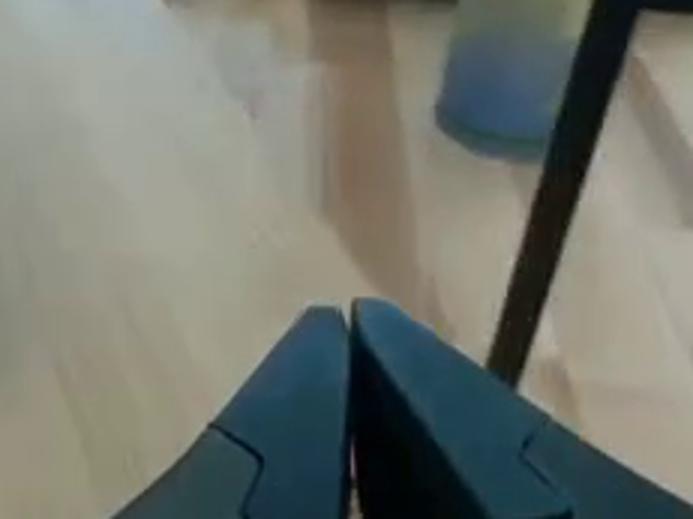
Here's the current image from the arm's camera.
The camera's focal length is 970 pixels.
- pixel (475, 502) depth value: 6.6 cm.
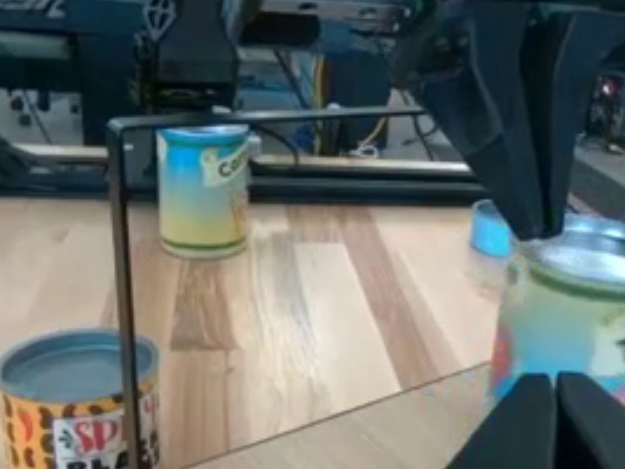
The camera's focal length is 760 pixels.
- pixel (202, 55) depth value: 67.4 cm.
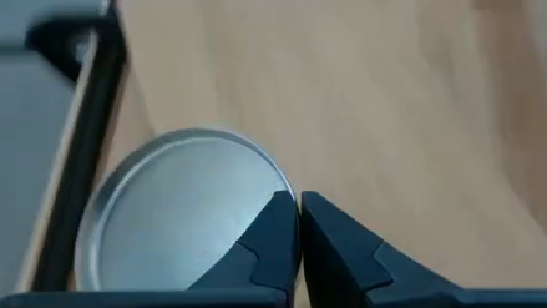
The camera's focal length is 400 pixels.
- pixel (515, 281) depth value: 22.2 cm.
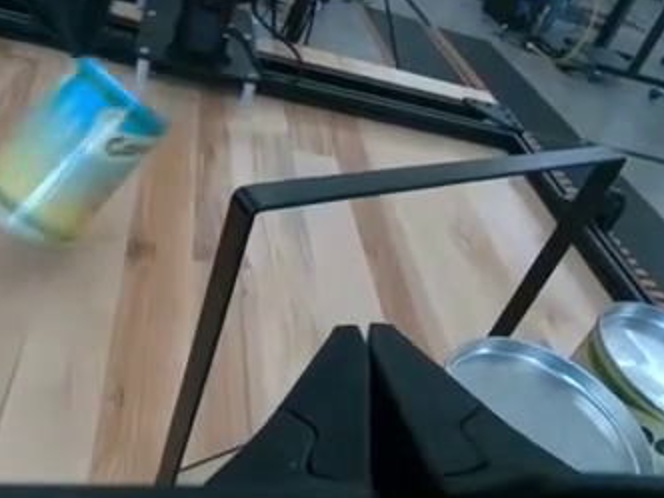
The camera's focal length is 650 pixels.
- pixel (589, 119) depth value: 381.4 cm.
